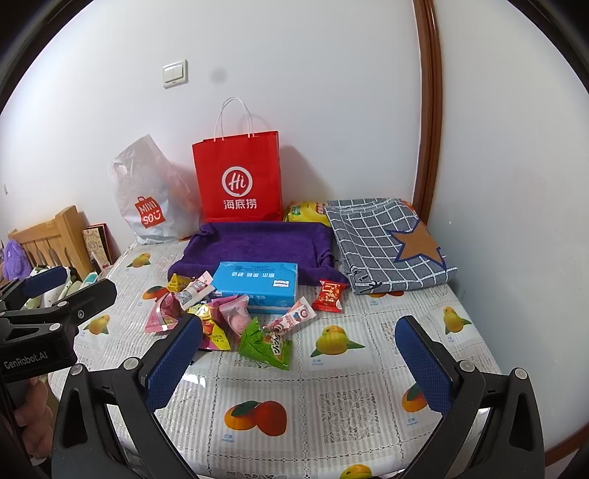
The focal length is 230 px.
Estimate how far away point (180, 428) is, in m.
0.204
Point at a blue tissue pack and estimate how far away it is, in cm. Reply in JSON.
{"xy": [258, 284], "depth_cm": 37.8}
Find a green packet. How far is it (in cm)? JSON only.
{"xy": [263, 346], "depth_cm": 29.0}
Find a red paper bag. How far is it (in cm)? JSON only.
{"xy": [237, 177], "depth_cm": 55.8}
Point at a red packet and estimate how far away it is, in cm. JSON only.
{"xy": [330, 297], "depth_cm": 40.1}
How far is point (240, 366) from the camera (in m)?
0.300
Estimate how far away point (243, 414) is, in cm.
23.9
